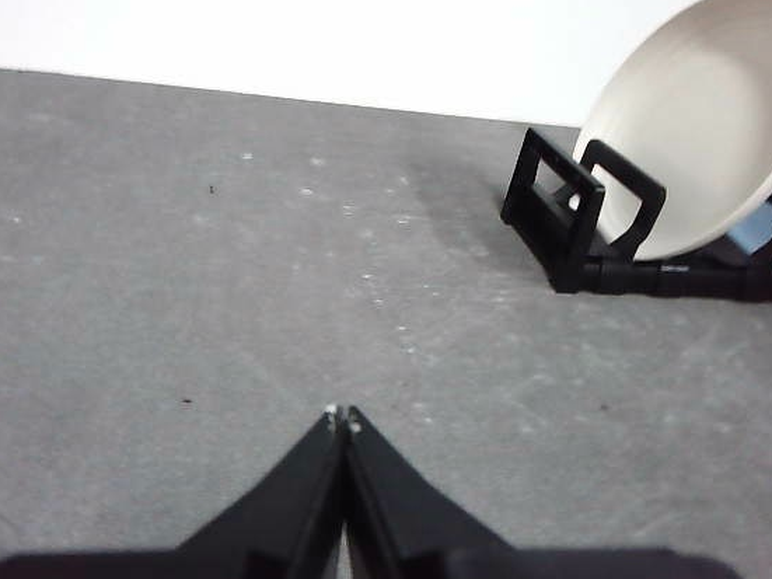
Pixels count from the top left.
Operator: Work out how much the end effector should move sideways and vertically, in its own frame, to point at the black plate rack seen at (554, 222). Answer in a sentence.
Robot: Shift 15.7 centimetres right and 4.0 centimetres down.
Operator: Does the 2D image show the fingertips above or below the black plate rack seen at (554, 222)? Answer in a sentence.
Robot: The fingertips appear below the black plate rack seen at (554, 222) in the 2D image.
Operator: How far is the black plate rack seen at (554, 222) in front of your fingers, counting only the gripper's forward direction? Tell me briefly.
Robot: Estimated 34.8 centimetres.
